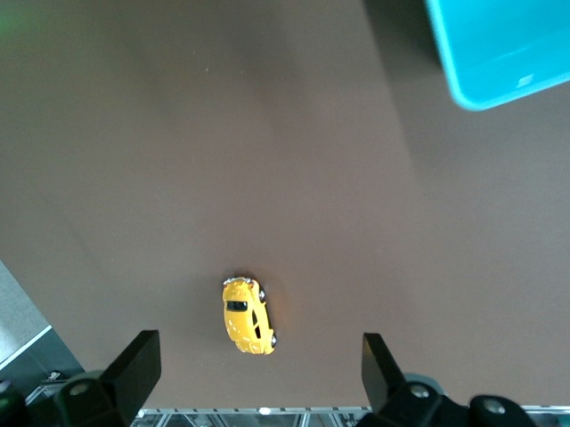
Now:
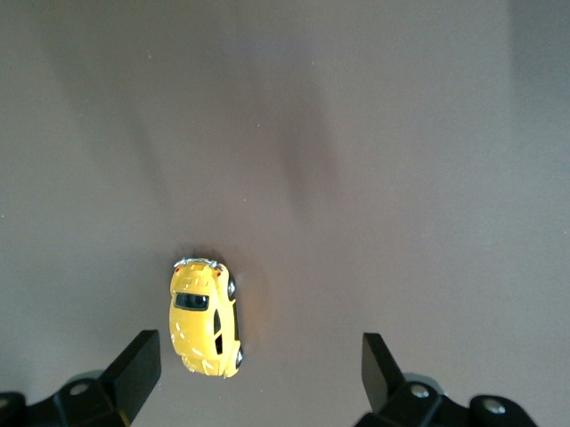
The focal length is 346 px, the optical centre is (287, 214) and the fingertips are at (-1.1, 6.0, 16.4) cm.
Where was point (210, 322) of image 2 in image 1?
[250, 318]
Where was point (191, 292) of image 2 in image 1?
[236, 300]
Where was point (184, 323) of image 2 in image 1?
[234, 320]
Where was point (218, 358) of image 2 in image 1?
[258, 341]
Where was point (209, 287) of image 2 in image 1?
[247, 296]
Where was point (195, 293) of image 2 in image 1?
[238, 300]
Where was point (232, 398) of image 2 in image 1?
[272, 369]
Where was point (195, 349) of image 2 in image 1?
[244, 336]
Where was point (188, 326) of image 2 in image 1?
[237, 321]
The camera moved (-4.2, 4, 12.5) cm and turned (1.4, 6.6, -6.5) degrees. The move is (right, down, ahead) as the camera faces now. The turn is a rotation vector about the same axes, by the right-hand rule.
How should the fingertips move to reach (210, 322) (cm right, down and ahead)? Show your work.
Match in image 1: (250, 318)
Lens distortion: small, but the shift is too small to rely on once the turn is undone
Estimated depth ≈ 24.4 cm
Right of the camera = (x - centre x) · depth / focal length = (210 - 287) · 24.4 / 346 = -5.4 cm
Down from the camera = (y - centre y) · depth / focal length = (322 - 214) · 24.4 / 346 = 7.6 cm
Offset = (right, down, depth) - fingertips = (-5.4, 7.6, 24.4) - (-1.1, 6.0, 16.4) = (-4.3, 1.6, 8.0) cm
Would the fingertips close on that exact spot? no
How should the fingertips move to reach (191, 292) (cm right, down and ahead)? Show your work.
Match in image 1: (236, 300)
Lens distortion: small
Without the rotation = (236, 300) rotated by (-1.4, -6.6, 6.5) degrees = (184, 303)
Shift in y = 303 - 292 = 11 px
Pixels from centre = 303 - 214 = 89 px
Depth = (focal length · move down - pixels from centre · move ahead) / shift = (346 · 4 - 89 · 12.5) / 11 = (1384 - 1112.5) / 11 = 271.5 / 11 = 24.7 cm
Right of the camera = (x - centre x) · depth / focal length = (191 - 287) · 24.7 / 346 = -6.9 cm
Down from the camera = (y - centre y) · depth / focal length = (292 - 214) · 24.7 / 346 = 5.6 cm
Offset = (right, down, depth) - fingertips = (-6.9, 5.6, 24.7) - (-1.1, 6.0, 16.4) = (-5.8, -0.4, 8.3) cm
Would the fingertips close on that exact spot? no
